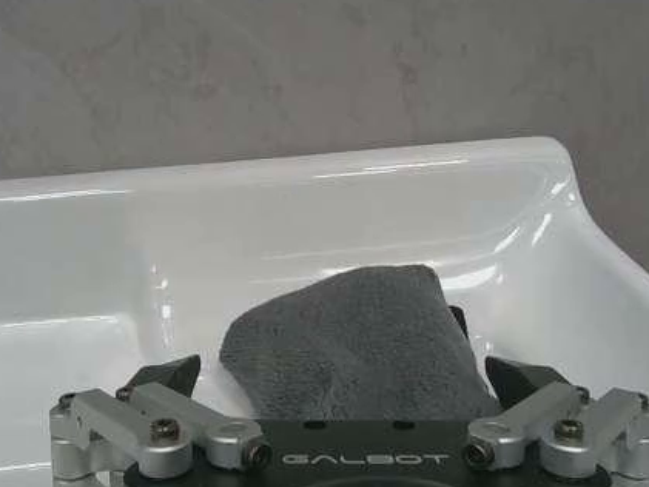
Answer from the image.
How far away does the towel @ (353, 338) sit from the point where this was shot? Measure in inches.
Answer: 8
The spot at (73, 23) and the spot at (327, 224): which is further from the camera?
Answer: spot at (327, 224)
What is the true 3D distance from the towel @ (353, 338) to the spot at (504, 185)? Measure in inches.
Answer: 5
For this image, determine the depth of the spot at (104, 293). Measure in inches.
Answer: 11
Compute the depth of the spot at (466, 31) in camera coordinates. Measure in inches.
Answer: 11
What's the depth to the spot at (504, 185)? Measure in inches.
Answer: 12
Estimate how far from the lens the spot at (495, 304) is. Measure in inches.
Answer: 11
In this picture, how far from the camera is the spot at (299, 313)? Measure in inches.
Answer: 9
